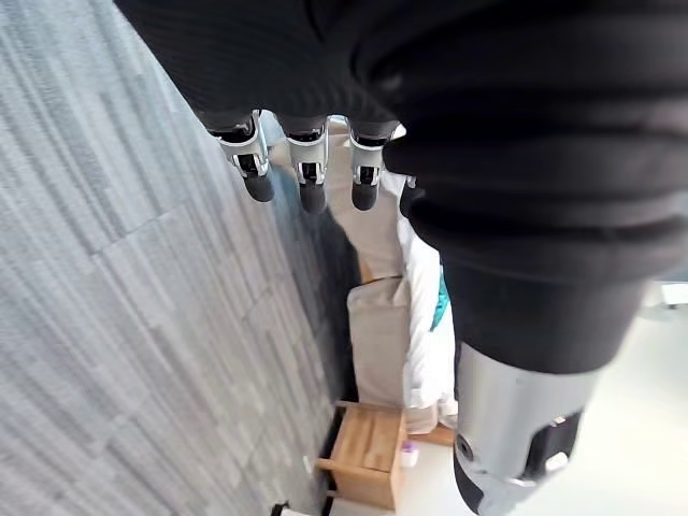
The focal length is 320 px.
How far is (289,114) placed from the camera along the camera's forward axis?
0.333ft

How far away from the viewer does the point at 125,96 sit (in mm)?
763

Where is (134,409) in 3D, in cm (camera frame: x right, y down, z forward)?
(-54.0, 34.9, 80.5)

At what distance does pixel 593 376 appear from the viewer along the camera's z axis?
0.08 m

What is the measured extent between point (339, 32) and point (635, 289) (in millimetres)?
75

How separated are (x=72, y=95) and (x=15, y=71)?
98mm

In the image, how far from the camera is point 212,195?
1.04 metres

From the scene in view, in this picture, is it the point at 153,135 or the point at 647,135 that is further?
the point at 153,135

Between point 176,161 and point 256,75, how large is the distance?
3.233ft

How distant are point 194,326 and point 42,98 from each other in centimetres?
63.1

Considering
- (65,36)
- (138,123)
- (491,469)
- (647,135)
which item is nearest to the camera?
(647,135)

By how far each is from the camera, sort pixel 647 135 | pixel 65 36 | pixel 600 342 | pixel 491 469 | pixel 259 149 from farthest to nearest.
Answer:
pixel 65 36, pixel 259 149, pixel 491 469, pixel 600 342, pixel 647 135

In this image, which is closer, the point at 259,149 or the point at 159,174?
the point at 259,149

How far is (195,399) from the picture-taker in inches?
38.82

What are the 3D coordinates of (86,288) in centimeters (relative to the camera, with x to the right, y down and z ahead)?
(-57.1, 4.4, 69.6)

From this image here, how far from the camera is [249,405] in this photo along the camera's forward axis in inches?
49.30

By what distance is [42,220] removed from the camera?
2.024ft

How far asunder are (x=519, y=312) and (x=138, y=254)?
932 mm

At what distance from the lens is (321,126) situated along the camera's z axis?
0.426 feet

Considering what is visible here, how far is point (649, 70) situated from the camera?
4.3 centimetres

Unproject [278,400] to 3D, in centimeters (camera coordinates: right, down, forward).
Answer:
(-32.9, 58.9, 144.5)

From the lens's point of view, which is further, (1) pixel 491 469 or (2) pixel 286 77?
(1) pixel 491 469

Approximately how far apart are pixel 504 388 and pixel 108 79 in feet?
3.21
